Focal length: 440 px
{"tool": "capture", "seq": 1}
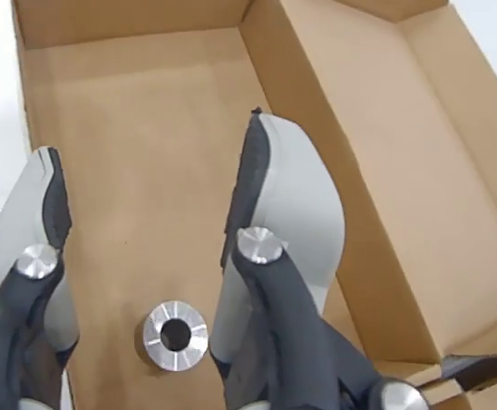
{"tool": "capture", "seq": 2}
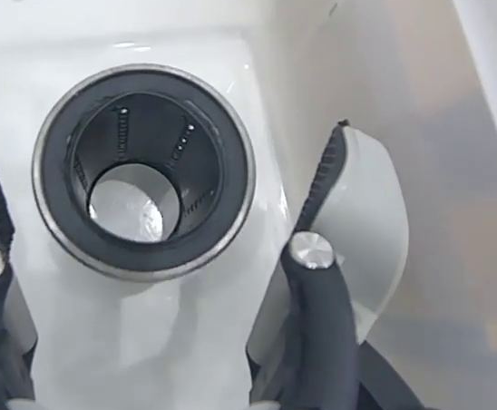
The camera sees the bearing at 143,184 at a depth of one hundred sixty-four millimetres.
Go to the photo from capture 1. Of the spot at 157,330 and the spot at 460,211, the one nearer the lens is the spot at 157,330.
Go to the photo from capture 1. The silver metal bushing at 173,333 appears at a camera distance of two hundred fifty-five millimetres.
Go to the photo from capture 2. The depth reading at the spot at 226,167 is one hundred millimetres.
